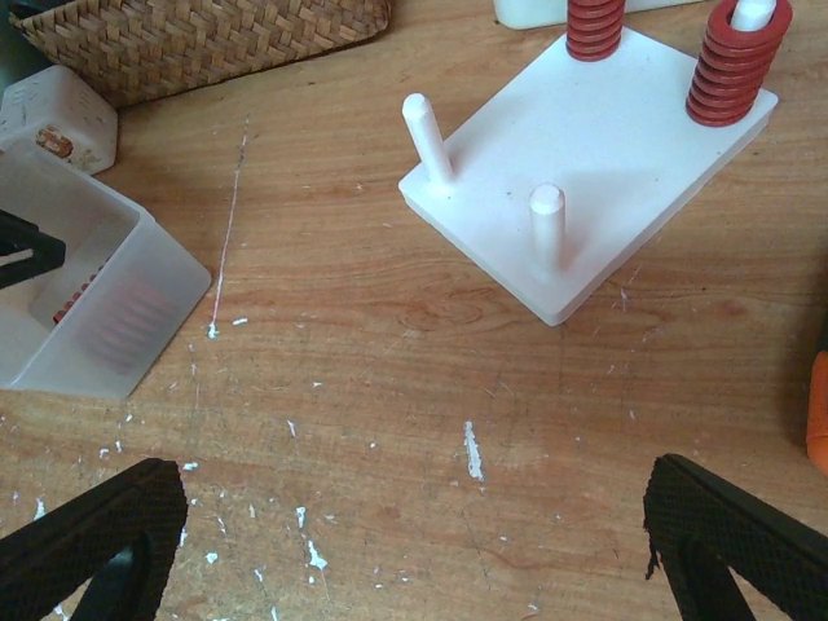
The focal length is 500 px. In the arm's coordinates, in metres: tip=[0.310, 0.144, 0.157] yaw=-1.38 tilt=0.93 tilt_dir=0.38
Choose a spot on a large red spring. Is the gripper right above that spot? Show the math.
Large red spring: pixel (734, 58)
Going straight down, the gripper lands at: (501, 515)
Gap right in the picture ≈ 0.120 m
Gap up in the picture ≈ 0.177 m
Picture right, in the arm's axes = (cos(yaw), sin(yaw)) = (cos(-1.38), sin(-1.38)) = (0.190, -0.982)
Picture up, in the arm's axes = (-sin(yaw), cos(yaw)) = (0.982, 0.190)
Move = gap right × picture right + gap up × picture up = 0.120 × (0.190, -0.982) + 0.177 × (0.982, 0.190) = (0.197, -0.084) m
New position = tip + move = (0.310, 0.144) + (0.197, -0.084) = (0.507, 0.060) m
Length of the move = √(0.197² + (-0.084)²) = 0.214 m
Lined up (within 0.02 m)? 0.214 ≥ 0.02, so no
